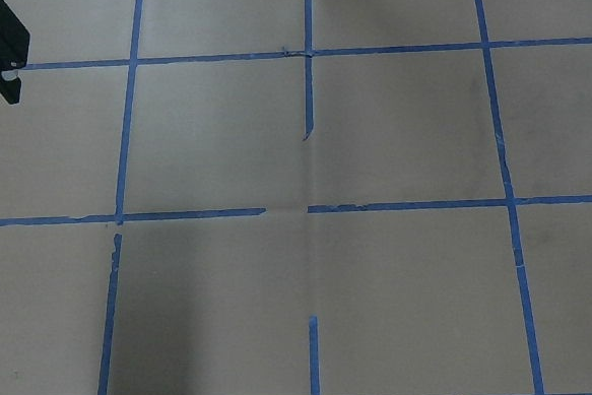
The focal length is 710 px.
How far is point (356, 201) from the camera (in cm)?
88.7
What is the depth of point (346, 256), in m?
0.856
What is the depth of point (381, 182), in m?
0.897
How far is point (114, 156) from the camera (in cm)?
93.3
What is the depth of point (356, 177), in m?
0.900
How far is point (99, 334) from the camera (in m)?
0.831
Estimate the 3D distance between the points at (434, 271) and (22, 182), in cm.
53.8
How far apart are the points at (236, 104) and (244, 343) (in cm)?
32.8
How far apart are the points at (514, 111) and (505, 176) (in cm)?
9.8
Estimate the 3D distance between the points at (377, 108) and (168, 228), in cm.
31.6
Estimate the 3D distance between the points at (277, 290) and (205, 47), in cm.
37.6
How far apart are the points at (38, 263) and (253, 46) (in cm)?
41.1
